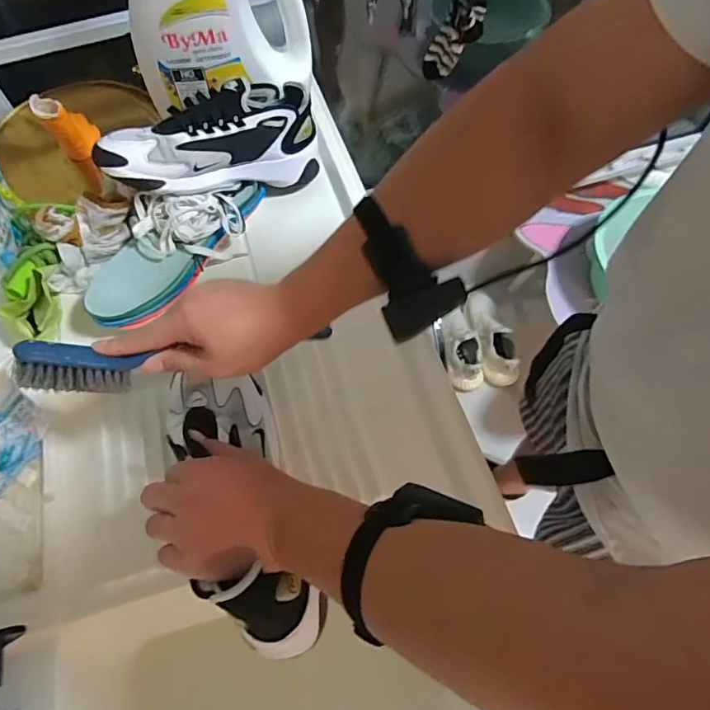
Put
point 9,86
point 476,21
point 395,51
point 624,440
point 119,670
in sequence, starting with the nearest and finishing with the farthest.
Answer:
point 624,440
point 119,670
point 9,86
point 476,21
point 395,51

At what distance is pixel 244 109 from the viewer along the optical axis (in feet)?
1.985

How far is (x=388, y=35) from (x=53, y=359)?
183.2cm

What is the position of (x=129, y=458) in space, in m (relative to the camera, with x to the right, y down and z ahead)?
(-0.257, 0.112, 0.569)

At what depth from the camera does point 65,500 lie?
54.8 cm

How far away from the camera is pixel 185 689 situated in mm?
610

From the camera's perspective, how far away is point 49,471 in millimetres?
552

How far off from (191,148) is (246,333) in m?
0.315

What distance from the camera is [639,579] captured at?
0.848 ft

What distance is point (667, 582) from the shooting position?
24.6 centimetres

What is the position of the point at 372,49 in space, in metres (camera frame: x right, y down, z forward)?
(0.059, -1.153, 1.806)

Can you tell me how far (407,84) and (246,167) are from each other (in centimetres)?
160.0

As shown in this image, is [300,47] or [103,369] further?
[300,47]

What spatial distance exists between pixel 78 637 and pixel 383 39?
6.422ft

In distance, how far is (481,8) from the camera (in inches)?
35.40

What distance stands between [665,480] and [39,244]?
2.286 feet

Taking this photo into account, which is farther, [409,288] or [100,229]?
[100,229]

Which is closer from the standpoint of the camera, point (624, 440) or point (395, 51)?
point (624, 440)

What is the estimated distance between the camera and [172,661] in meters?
0.613

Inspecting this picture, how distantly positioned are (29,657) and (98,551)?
0.346ft

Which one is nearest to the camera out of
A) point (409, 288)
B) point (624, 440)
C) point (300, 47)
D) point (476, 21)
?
point (409, 288)

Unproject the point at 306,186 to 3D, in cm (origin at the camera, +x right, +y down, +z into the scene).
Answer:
(-7.4, -25.0, 71.7)

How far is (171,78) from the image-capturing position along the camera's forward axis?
2.018ft
